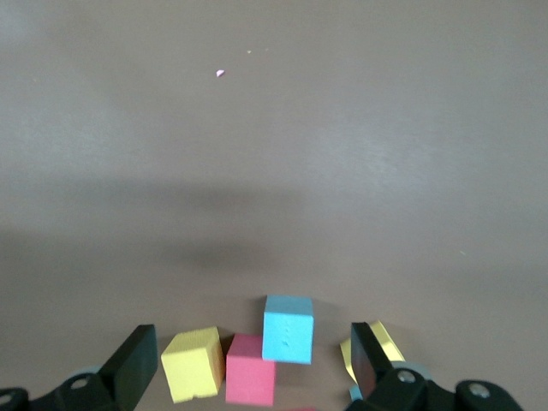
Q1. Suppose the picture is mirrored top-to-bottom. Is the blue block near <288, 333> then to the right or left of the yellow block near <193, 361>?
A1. right

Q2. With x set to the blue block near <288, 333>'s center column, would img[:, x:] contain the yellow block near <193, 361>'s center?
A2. no

